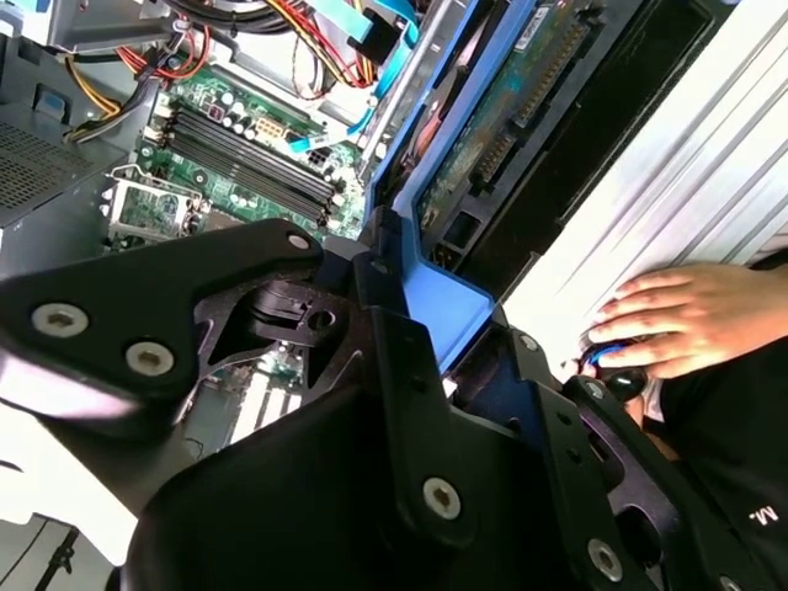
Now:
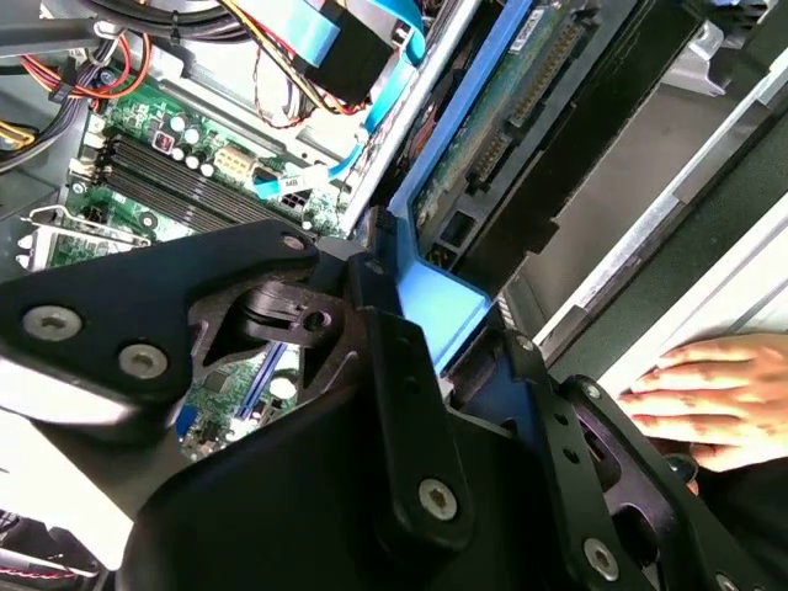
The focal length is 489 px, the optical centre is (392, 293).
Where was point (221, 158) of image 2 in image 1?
[261, 125]
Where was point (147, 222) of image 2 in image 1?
[199, 179]
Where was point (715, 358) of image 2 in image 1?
[660, 289]
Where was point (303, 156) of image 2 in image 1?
[324, 124]
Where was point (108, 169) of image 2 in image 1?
[172, 135]
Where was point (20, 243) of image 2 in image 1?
[103, 194]
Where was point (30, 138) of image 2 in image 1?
[116, 109]
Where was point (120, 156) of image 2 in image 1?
[181, 125]
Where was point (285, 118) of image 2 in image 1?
[311, 92]
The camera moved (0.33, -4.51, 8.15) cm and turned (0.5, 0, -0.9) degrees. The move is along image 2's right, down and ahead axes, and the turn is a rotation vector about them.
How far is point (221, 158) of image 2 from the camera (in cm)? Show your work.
In image 1: (261, 125)
Lens distortion: small
With the camera's turn undone = (261, 125) rotated by (-0.5, 0, 0.9) degrees = (264, 128)
Shift in x = 264 - 221 = 43 px
Pixels from centre = 264 - 392 = -128 px
Depth = (focal length · move right - pixels from centre · move ahead) / shift = (489 · 0.33 - (-128) · 8.15) / 43 = (161.37 - (-1043.2)) / 43 = 1204.57 / 43 = 28.0 cm
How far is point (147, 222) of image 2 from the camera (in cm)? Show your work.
In image 1: (199, 179)
Lens distortion: small
With the camera's turn undone = (199, 179) rotated by (-0.5, 0, 0.9) degrees = (201, 180)
Shift in x = 201 - 147 = 54 px
Pixels from centre = 201 - 392 = -191 px
Depth = (focal length · move right - pixels from centre · move ahead) / shift = (489 · 0.33 - (-191) · 8.15) / 54 = (161.37 - (-1556.65)) / 54 = 1718.02 / 54 = 31.8 cm
